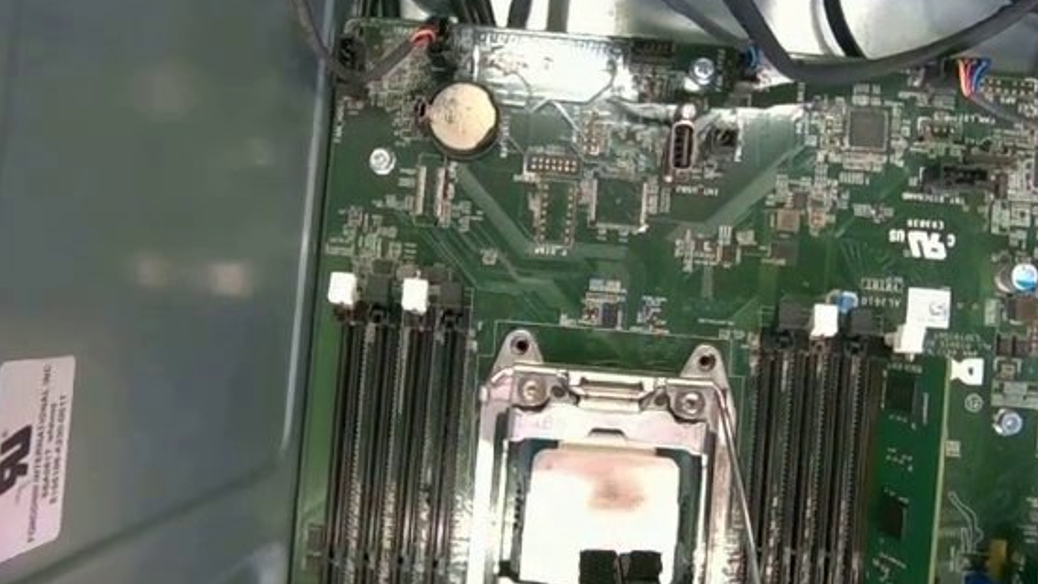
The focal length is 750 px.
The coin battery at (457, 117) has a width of 21 millimetres.
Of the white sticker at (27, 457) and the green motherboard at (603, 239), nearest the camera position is the white sticker.
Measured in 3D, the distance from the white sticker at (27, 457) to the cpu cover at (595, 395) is 137 millimetres.
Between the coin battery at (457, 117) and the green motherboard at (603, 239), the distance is 56 millimetres.
